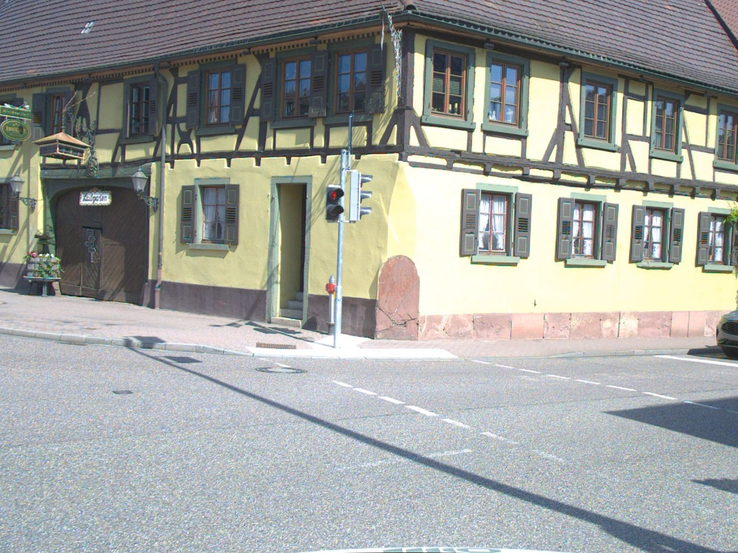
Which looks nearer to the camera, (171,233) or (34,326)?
(34,326)

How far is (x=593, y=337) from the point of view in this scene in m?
18.3

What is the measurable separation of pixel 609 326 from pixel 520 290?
3.06 metres

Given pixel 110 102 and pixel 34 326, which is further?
pixel 110 102

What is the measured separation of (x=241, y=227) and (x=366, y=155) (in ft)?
16.3

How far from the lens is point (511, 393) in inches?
386

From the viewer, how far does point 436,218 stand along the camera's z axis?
15783 mm

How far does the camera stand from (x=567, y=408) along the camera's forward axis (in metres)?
8.70

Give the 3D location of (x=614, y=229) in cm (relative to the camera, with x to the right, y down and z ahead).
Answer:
(615, -113, 1839)

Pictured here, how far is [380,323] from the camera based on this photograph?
51.4ft

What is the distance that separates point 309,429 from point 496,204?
34.1 ft

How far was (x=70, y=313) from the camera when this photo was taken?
1727 cm

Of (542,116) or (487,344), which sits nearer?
(487,344)

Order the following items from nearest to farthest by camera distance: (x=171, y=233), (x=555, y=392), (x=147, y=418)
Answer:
1. (x=147, y=418)
2. (x=555, y=392)
3. (x=171, y=233)

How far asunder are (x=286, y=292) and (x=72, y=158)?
25.6 feet

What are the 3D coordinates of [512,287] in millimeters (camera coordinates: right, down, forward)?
(3283, 242, 16944)

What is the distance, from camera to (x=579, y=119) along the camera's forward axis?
17.5m

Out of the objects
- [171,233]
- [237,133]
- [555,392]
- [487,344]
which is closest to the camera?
[555,392]

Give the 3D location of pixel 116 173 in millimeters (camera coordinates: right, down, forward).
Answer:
(-7518, -2936, 22526)

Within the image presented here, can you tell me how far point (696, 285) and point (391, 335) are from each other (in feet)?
29.7

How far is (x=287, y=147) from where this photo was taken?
17.1 meters

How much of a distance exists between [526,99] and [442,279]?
4496 millimetres

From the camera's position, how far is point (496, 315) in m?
16.7
